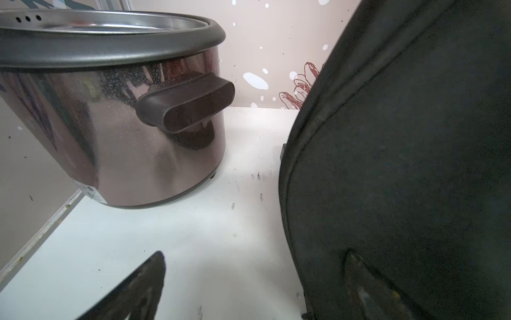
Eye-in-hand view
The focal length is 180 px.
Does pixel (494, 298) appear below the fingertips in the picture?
Yes.
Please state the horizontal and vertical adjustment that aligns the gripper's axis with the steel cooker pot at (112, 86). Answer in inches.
Left: 3.8 inches / up: 2.9 inches.
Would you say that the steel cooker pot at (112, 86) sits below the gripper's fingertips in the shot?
No.
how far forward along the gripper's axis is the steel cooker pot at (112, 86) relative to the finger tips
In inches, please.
2.6 inches.
